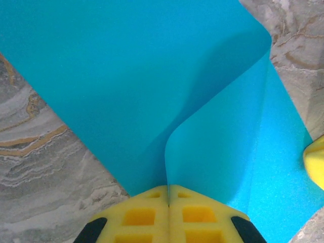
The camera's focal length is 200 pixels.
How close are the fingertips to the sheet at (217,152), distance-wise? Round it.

3 centimeters

